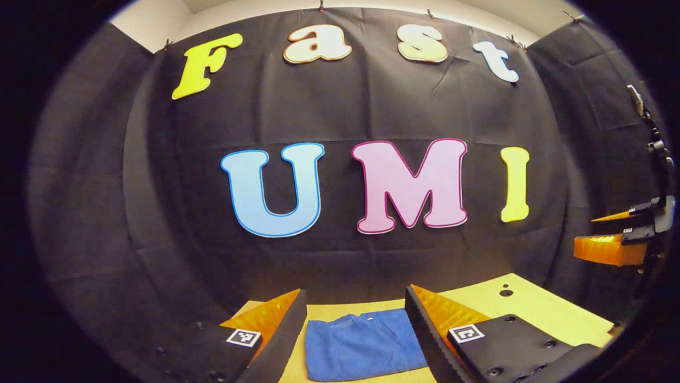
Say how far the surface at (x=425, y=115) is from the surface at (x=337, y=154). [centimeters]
About 28.4 centimeters
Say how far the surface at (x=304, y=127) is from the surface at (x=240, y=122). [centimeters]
About 20.4 centimeters
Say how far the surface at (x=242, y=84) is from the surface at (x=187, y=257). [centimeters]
About 70.9 centimeters
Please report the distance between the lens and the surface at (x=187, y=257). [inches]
About 24.7 inches
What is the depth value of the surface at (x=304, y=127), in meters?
About 0.579 meters
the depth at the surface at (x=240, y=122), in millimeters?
About 579 millimeters
